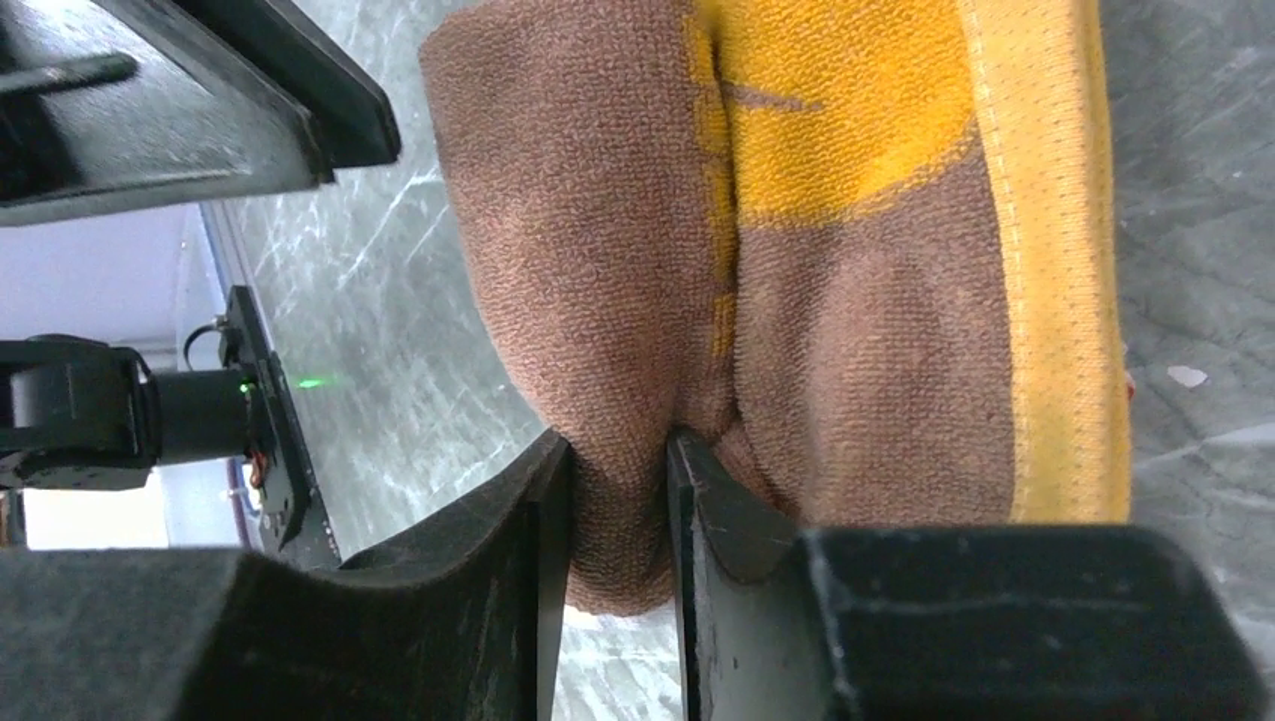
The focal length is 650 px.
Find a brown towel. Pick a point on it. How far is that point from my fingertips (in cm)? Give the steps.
Where the fingertips would meet: pixel (623, 439), depth ≈ 14.9 cm
Brown towel: pixel (776, 274), depth ≈ 13.1 cm
Ahead = object depth − fingertip depth = 13.1 − 14.9 = -1.8 cm
Right of the fingertips ≈ 3.1 cm
Down from the fingertips ≈ -3.5 cm
Straight-line distance = √(ahead² + right² + down²) = √((-1.8)² + 3.1² + (-3.5)²) = 5.0 cm
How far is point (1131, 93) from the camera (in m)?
0.106
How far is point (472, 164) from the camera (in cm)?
13.2
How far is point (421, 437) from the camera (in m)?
0.297
